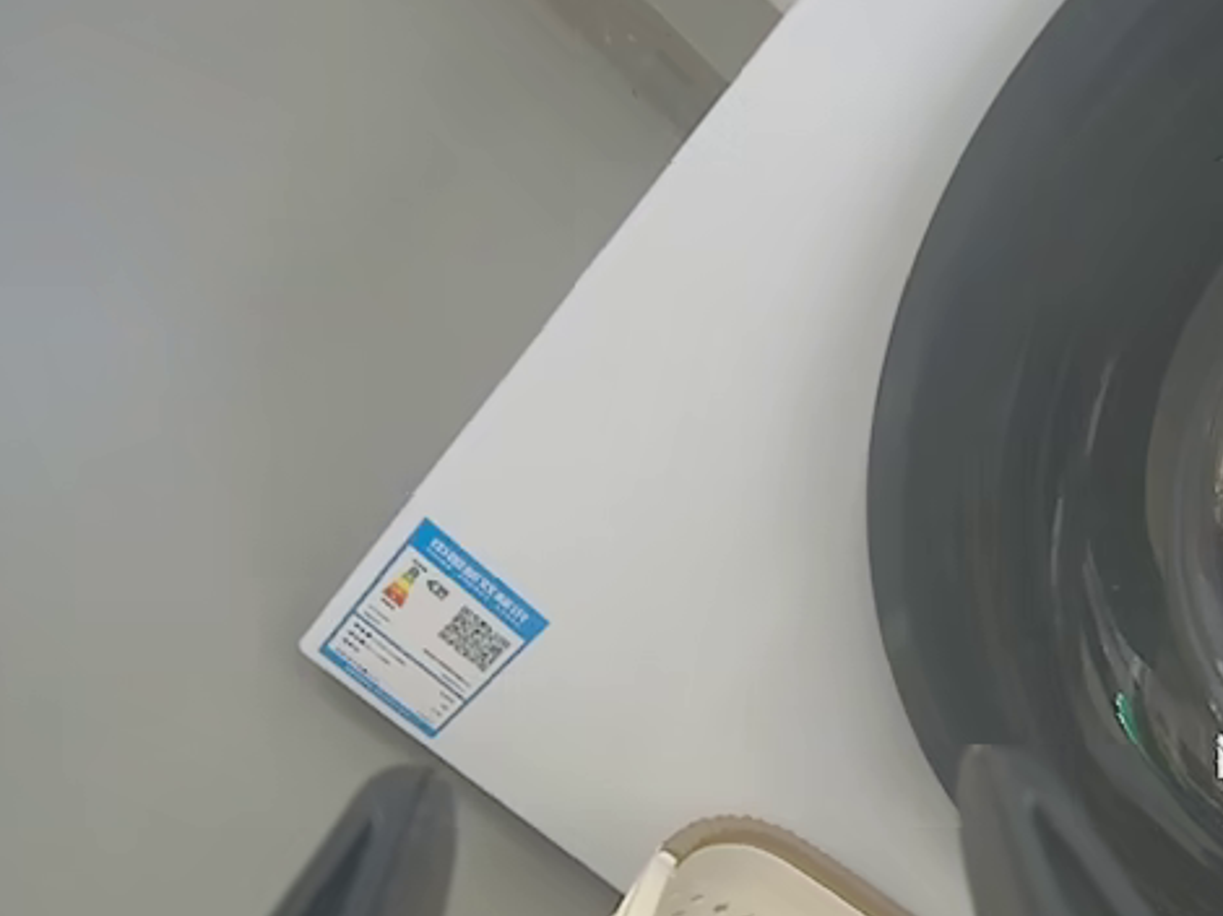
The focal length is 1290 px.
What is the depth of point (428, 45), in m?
0.968
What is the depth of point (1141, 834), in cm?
46.0
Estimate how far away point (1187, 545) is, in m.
0.441
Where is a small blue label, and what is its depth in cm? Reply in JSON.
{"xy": [435, 628], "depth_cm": 53.6}
